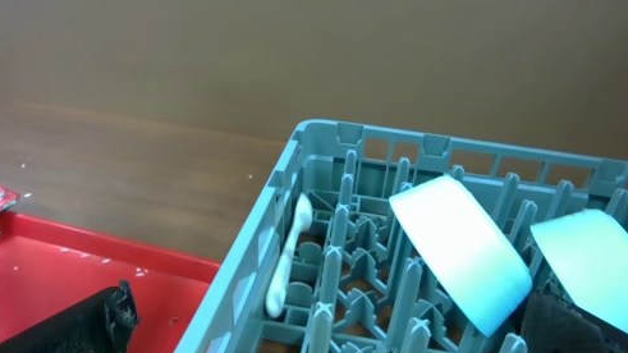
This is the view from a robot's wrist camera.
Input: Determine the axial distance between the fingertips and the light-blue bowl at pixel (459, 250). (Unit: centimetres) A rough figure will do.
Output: approximately 14 centimetres
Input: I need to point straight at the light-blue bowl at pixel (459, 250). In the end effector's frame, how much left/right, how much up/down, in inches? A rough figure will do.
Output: right: 3 inches and down: 4 inches
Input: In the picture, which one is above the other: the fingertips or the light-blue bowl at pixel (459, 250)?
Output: the light-blue bowl at pixel (459, 250)
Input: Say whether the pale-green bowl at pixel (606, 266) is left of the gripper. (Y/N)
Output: N
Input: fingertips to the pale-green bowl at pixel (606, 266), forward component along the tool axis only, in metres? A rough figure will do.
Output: approximately 0.13 metres
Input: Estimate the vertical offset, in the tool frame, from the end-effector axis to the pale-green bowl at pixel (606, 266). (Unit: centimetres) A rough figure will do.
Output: down: 10 centimetres
